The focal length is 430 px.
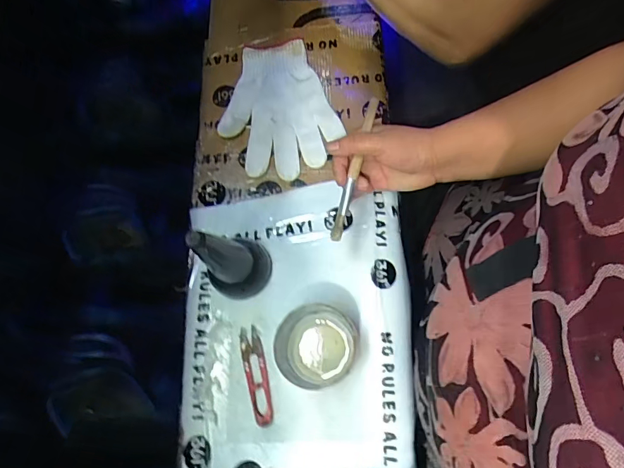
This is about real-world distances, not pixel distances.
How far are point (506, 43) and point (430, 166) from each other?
0.206 meters

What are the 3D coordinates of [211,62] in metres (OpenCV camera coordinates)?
(-0.140, -0.241, 0.615)

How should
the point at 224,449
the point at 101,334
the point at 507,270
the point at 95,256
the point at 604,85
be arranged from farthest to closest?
1. the point at 95,256
2. the point at 101,334
3. the point at 224,449
4. the point at 604,85
5. the point at 507,270

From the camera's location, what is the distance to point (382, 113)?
55.1cm

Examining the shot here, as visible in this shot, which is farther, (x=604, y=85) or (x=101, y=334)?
(x=101, y=334)

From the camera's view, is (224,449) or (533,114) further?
(224,449)

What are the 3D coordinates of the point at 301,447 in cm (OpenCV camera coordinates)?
(-1.0, 22.0, 44.3)

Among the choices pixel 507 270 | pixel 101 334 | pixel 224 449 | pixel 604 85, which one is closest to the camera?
pixel 507 270

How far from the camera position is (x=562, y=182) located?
0.845ft

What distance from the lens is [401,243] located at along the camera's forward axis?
1.621 feet

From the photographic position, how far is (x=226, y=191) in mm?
543

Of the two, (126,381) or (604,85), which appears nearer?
(604,85)

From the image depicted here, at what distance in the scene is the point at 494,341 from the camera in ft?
0.988

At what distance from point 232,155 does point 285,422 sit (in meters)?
0.327

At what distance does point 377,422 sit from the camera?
0.438 m

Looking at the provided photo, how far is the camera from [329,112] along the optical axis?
55.3cm

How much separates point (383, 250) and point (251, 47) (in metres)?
0.347

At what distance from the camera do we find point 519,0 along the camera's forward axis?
467 mm

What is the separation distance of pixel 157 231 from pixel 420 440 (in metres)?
0.420

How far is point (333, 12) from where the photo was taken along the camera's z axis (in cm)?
62.2

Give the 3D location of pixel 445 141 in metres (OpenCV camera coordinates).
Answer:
(0.138, -0.095, 0.428)

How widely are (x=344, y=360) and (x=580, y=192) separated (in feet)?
0.907

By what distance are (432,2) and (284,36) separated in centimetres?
21.8
